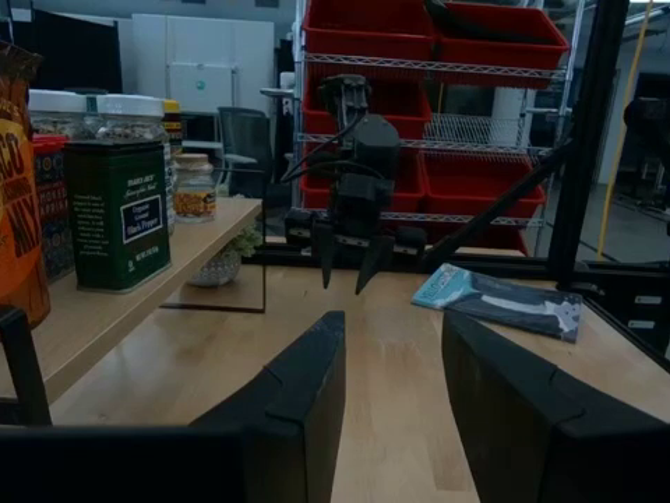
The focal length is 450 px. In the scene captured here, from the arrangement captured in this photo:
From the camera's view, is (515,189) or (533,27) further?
(533,27)

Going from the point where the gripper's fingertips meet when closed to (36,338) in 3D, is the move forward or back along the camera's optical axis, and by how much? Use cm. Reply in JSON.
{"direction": "forward", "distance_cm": 9.5}

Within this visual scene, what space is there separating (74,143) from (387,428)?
0.297m

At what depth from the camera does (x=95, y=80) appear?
4.355 m

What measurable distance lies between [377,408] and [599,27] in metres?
0.641

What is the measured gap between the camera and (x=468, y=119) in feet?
7.040

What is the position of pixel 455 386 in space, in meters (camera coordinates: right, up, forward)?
(0.026, -0.029, 0.094)

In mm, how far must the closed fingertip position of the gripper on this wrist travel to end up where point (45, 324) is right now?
187

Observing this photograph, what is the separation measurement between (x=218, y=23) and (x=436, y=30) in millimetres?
3486

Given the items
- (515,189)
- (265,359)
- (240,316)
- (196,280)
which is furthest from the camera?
(515,189)

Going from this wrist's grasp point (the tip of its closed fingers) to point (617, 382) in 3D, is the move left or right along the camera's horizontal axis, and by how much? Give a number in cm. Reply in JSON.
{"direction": "right", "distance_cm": 27.7}

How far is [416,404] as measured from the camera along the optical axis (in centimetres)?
40.2

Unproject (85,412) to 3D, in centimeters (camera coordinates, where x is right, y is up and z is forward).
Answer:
(-20.1, -13.1, 37.3)

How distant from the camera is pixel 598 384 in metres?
0.444

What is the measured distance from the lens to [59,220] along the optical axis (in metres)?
0.258

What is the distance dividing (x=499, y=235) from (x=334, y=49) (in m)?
1.083

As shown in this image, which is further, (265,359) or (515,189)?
(515,189)

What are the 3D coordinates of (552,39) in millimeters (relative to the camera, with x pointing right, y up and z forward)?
(873, 850, 1767)

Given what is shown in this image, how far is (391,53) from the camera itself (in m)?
1.653

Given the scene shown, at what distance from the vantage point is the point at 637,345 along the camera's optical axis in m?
0.527

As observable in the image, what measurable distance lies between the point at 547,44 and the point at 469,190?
0.700m

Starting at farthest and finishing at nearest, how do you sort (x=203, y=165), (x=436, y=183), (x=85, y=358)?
1. (x=436, y=183)
2. (x=203, y=165)
3. (x=85, y=358)

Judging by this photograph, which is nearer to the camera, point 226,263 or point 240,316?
point 240,316

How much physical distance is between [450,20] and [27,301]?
1.830 metres

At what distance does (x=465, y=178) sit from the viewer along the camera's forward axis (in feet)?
7.210

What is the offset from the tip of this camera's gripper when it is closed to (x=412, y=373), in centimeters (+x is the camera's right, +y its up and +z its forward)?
(6.3, -10.3, 34.3)

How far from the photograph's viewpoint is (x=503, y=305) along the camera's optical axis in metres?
0.618
